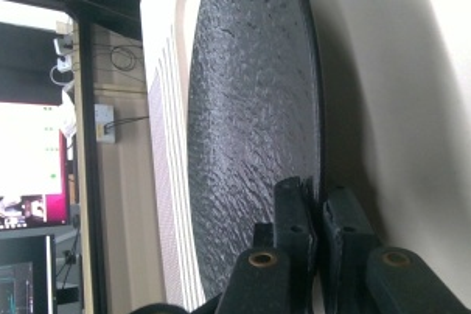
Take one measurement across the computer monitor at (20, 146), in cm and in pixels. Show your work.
Physical span ≈ 59.9 cm
Edges: (19, 103), (22, 227)
Span in pixels = √((22 − 19)² + (227 − 103)²) = 124 px
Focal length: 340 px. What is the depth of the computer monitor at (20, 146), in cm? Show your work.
Depth = focal length × physical span ÷ span in pixels = 340 × 59.9 ÷ 124 = 164.2 cm
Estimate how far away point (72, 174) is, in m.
1.67
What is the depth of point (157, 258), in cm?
146.1
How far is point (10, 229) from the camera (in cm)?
152.5
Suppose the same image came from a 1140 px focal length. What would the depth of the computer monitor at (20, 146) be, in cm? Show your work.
Depth = focal length × physical span ÷ span in pixels = 1140 × 59.9 ÷ 124 = 550.7 cm
